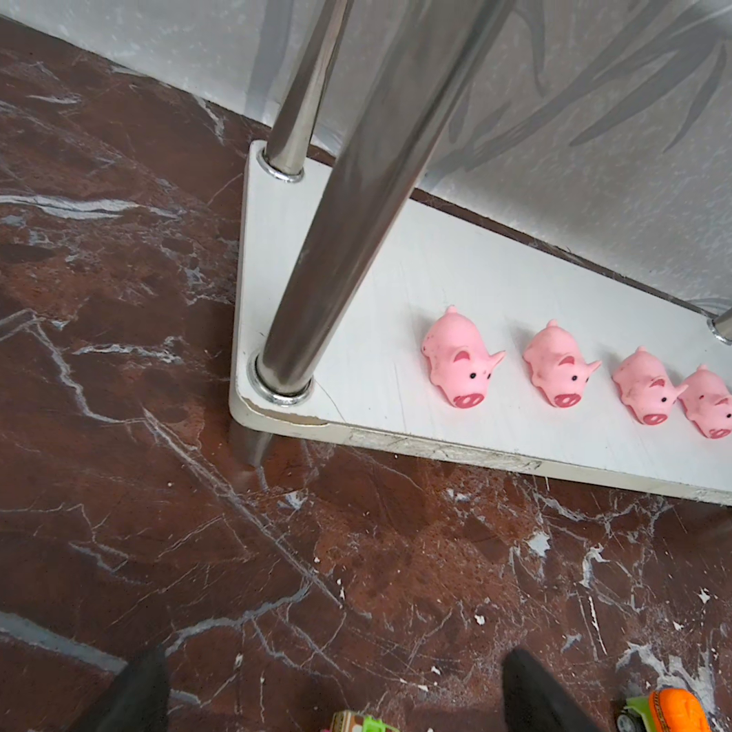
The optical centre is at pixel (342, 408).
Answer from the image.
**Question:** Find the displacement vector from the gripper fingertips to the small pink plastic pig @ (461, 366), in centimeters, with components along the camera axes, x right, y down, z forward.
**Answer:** (6.1, -7.2, 13.8)

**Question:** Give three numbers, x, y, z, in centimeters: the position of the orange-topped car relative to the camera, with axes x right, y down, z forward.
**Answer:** (17.0, 15.3, 24.5)

